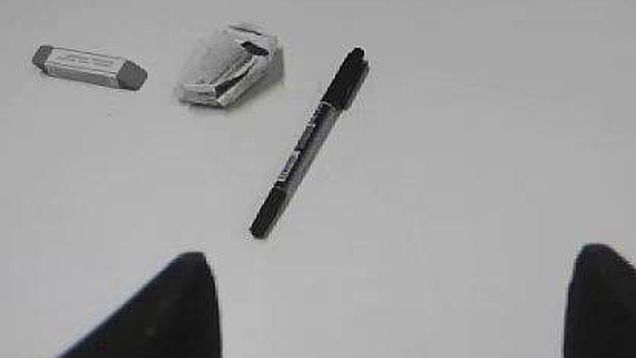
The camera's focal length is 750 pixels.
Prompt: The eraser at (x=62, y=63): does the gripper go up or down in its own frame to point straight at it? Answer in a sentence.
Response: It's down in the gripper's frame.

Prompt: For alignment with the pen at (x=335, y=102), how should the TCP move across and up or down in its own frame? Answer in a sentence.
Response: Shift 0.031 m to the left and 0.082 m down.

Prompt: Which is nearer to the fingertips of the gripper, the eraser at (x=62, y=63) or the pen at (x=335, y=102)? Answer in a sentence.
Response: The pen is closer.

